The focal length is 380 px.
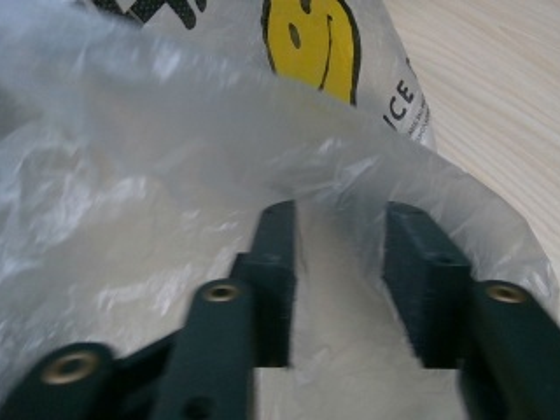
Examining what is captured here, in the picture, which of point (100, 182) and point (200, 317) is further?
point (100, 182)

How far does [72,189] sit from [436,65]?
306 mm

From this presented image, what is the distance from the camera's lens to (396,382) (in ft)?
0.678

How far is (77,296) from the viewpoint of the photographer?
252 millimetres

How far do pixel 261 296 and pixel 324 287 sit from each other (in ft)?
0.511

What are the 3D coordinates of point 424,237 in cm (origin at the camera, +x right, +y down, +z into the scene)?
(3.3, 0.6, 8.5)

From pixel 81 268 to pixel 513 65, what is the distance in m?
0.371

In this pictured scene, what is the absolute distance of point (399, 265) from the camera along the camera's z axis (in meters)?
0.091

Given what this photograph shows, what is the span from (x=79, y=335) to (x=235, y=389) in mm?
229

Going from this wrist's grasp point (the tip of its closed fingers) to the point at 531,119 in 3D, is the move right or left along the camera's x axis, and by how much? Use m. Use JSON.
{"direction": "right", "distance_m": 0.178}

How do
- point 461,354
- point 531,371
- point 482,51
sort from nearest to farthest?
point 531,371, point 461,354, point 482,51

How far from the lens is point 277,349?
80 millimetres

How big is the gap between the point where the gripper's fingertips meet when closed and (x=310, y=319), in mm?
123

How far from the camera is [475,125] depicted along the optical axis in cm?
28.7

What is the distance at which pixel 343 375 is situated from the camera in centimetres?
21.1

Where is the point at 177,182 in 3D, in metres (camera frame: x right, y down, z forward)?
(-0.066, -0.018, 0.254)

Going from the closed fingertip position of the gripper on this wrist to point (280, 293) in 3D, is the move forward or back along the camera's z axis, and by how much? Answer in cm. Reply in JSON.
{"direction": "back", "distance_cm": 3.5}

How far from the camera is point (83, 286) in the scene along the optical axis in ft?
0.835

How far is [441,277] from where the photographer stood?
73mm

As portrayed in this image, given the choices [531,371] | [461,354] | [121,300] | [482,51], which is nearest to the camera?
[531,371]

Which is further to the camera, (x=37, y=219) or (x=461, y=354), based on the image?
(x=37, y=219)

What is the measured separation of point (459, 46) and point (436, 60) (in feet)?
0.092

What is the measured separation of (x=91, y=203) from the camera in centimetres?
26.4

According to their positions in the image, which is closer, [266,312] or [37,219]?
[266,312]

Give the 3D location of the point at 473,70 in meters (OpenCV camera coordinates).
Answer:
(0.167, -0.120, 0.315)

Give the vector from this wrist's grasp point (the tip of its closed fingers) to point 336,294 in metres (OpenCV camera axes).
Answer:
(0.017, 0.045, 0.115)
